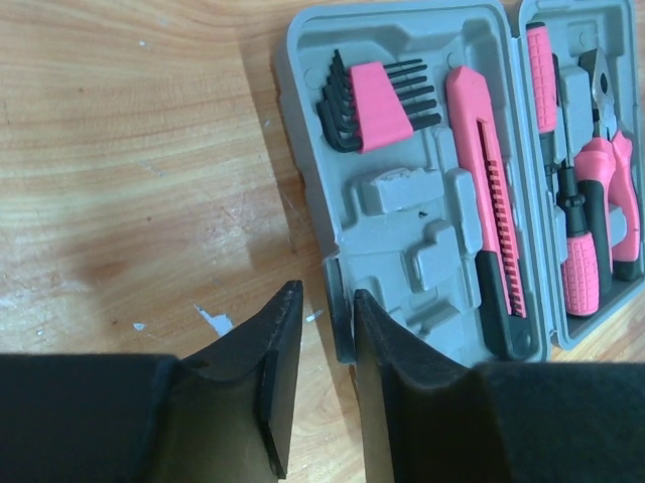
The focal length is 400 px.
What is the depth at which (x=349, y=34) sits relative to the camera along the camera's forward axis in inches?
6.06

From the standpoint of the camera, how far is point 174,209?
5.53 inches

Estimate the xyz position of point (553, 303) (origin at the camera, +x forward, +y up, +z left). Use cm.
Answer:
(23.0, -3.4, -13.3)

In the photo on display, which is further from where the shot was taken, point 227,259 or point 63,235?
point 227,259

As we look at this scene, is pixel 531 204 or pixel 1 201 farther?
pixel 531 204

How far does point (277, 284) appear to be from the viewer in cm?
16.3

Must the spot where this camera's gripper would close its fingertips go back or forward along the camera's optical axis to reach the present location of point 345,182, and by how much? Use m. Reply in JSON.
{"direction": "forward", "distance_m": 0.019}

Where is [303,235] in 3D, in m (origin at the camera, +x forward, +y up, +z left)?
(0.168, 0.004, 0.011)

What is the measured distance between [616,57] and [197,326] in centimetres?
29.1

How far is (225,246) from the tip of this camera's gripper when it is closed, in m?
0.043

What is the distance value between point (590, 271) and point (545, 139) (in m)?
0.090

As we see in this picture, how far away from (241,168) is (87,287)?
0.221 feet

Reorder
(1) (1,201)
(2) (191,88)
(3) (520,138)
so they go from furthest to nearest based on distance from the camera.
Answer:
(3) (520,138), (2) (191,88), (1) (1,201)

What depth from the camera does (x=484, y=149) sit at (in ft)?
0.662

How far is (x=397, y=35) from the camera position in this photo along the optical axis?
16.1cm

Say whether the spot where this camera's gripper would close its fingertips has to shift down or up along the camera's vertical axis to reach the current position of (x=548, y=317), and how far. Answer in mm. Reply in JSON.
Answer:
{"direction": "down", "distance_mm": 24}

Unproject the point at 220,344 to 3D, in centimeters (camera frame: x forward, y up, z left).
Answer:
(8.7, -2.2, 2.4)

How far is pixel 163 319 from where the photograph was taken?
0.141 m

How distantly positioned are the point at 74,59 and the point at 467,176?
16.5cm

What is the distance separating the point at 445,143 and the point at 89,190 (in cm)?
15.2

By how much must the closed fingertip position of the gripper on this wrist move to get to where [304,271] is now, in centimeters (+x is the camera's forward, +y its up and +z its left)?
(2.0, 0.7, 0.9)

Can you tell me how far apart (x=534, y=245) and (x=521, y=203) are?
0.080 feet

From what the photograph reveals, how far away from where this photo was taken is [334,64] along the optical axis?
159 mm

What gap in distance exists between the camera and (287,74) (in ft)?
0.458

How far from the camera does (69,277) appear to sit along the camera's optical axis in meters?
0.125

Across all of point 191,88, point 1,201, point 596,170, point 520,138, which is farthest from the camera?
point 596,170

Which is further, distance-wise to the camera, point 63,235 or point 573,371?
point 63,235
